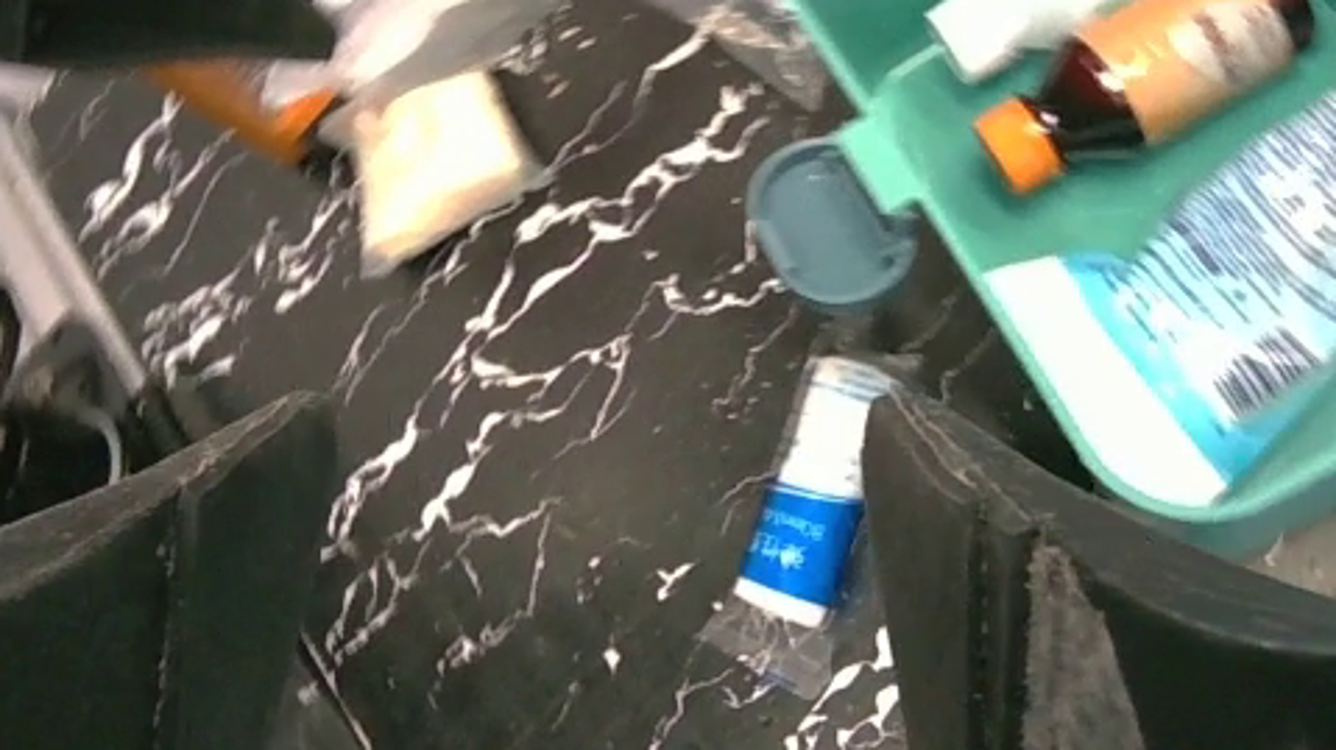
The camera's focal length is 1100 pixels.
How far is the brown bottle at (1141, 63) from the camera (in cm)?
33.7
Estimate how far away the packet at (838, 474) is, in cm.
35.9
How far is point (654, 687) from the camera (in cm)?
37.2
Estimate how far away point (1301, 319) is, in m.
0.294
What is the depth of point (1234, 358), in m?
0.292
